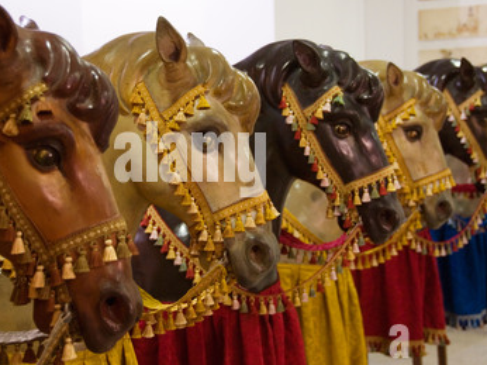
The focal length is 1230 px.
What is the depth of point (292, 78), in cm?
294.4
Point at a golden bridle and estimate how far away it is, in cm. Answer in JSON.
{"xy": [11, 216], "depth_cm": 184.5}
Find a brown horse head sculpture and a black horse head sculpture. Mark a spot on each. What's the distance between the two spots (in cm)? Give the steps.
Brown horse head sculpture: pixel (201, 138), depth: about 244.4 cm
Black horse head sculpture: pixel (324, 130), depth: about 294.4 cm
Offset across the image: about 29.9 cm
Depth offset = 294.4 - 244.4 = 50.0 cm
Total distance = sqrt(offset across the image^2 + depth offset^2) = sqrt(29.9^2 + 50.0^2) = 58.3 cm
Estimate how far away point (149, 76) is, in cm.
242.2
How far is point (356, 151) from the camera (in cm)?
296.0
